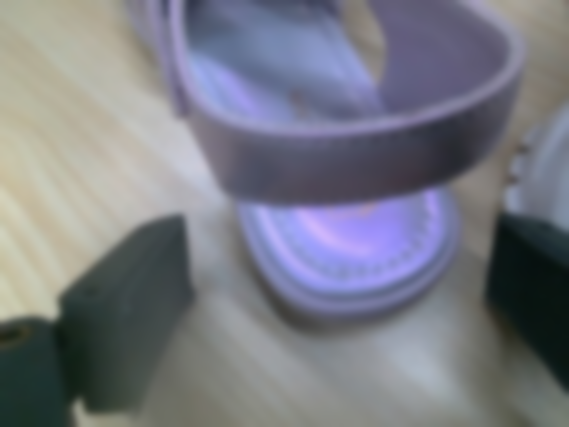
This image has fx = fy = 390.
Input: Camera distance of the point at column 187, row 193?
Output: Around 11.9 centimeters.
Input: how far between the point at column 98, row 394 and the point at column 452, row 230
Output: Around 7.7 centimeters.
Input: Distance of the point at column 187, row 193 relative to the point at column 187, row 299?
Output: Around 3.5 centimeters.
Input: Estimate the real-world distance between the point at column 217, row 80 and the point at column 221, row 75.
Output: Around 0.2 centimeters.
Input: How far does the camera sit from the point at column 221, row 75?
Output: Around 10.7 centimeters.
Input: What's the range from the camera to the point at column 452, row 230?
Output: Around 8.6 centimeters.
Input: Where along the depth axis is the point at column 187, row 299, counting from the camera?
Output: Around 10.0 centimeters.
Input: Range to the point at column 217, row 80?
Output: Around 10.6 centimeters.
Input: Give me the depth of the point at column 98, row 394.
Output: Around 6.4 centimeters.
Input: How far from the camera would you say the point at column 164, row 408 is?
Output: Around 9.0 centimeters.
